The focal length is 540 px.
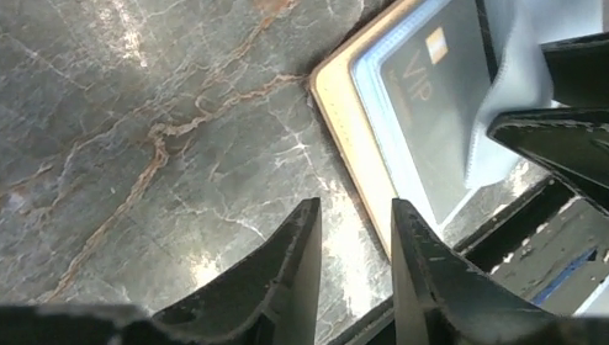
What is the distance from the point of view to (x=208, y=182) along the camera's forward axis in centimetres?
15.3

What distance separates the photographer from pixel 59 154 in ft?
0.41

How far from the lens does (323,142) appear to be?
0.569 ft

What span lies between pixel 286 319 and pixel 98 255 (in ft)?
0.28

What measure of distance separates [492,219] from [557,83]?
90 millimetres

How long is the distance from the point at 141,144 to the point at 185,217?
2.6 centimetres

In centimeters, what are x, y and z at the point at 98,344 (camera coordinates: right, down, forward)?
(-1.2, 1.0, 3.4)

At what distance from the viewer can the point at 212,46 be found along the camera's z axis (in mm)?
138

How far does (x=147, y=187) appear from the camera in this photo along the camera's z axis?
0.14 m

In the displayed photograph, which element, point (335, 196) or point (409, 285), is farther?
point (335, 196)

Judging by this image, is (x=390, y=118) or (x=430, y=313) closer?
(x=430, y=313)

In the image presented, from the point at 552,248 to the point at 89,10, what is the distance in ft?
0.97

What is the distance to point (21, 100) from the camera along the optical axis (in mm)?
118

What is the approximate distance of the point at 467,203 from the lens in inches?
9.44

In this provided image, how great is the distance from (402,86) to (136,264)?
0.10 meters

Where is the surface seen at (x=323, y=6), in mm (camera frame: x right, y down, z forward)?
(6, -48, 154)

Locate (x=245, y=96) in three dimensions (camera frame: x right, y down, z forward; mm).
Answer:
(-16, -21, 150)

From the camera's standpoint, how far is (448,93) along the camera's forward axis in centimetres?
19.1

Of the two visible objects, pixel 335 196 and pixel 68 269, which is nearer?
pixel 68 269

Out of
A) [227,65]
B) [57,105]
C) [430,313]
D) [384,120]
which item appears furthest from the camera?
[384,120]

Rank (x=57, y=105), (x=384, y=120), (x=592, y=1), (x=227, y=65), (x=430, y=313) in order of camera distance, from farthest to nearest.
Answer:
1. (x=592, y=1)
2. (x=384, y=120)
3. (x=227, y=65)
4. (x=57, y=105)
5. (x=430, y=313)

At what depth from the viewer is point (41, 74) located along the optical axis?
118 millimetres

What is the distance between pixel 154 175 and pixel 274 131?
0.04m
